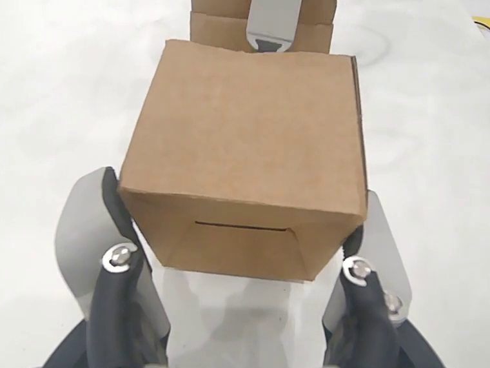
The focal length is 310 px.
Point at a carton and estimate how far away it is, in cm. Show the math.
Location: (247, 137)
Edges: (145, 99), (365, 172)
Apparent size = sqrt((365 - 145)**2 + (172 - 99)**2) = 232 px
Physical size ~ 8.4 cm
Distance = focal length * physical size / apparent size = 310 * 8.4 / 232 = 11.2 cm
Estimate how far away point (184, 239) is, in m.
0.124
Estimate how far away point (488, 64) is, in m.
0.283
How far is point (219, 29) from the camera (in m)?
0.152
